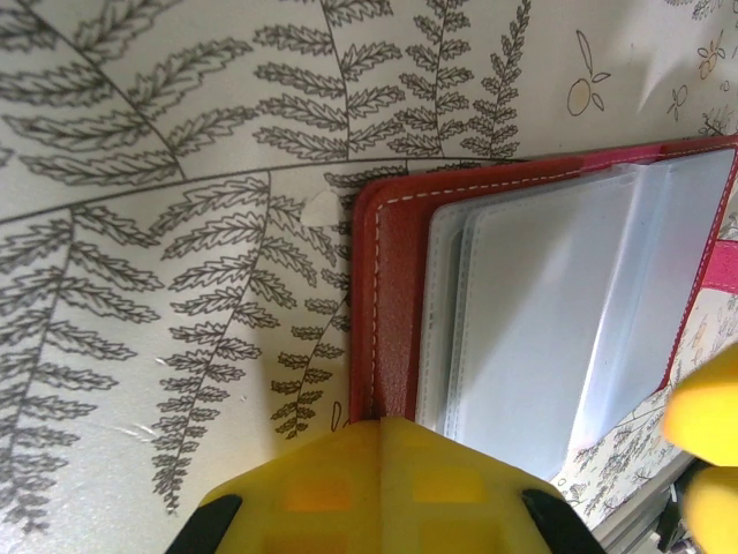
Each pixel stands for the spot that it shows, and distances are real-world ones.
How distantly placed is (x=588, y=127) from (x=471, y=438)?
0.079 meters

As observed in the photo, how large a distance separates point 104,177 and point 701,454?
0.130 meters

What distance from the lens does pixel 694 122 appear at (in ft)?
0.455

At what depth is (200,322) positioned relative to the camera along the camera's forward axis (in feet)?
0.214

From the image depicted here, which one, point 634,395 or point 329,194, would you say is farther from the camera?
point 634,395

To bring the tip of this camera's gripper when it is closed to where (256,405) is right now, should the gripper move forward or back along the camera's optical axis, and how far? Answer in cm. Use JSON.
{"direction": "back", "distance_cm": 1.7}

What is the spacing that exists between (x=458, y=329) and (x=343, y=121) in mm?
46

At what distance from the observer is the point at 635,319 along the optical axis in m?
0.143

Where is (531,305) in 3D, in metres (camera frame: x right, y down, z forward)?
(0.036, 0.006, 0.102)

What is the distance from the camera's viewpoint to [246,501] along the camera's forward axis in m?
0.062

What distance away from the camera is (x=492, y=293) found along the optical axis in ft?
0.300

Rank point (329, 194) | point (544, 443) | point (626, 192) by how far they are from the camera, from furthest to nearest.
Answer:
point (544, 443) > point (626, 192) > point (329, 194)

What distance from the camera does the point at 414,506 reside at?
60 mm

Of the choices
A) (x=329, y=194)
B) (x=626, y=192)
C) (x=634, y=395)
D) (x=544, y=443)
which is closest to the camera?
(x=329, y=194)

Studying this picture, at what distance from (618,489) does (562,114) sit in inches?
8.78

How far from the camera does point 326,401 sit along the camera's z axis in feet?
0.281

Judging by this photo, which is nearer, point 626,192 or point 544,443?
point 626,192

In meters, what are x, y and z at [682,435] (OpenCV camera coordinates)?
(0.073, 0.037, 0.104)

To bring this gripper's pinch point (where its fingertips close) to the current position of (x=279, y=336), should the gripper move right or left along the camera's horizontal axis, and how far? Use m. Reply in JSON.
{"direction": "left", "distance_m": 0.017}

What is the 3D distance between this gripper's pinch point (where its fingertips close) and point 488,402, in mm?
28

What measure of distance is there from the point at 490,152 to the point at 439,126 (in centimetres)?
1.5

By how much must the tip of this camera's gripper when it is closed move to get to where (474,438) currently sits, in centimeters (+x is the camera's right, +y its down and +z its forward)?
(2.2, 0.4, 1.3)

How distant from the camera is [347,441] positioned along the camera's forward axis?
0.080 m

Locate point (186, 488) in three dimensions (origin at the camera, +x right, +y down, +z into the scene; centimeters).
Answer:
(-3.1, 3.5, 7.4)

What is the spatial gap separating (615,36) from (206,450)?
119mm

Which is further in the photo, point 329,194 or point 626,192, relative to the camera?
point 626,192

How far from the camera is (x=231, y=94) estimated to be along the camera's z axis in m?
0.057
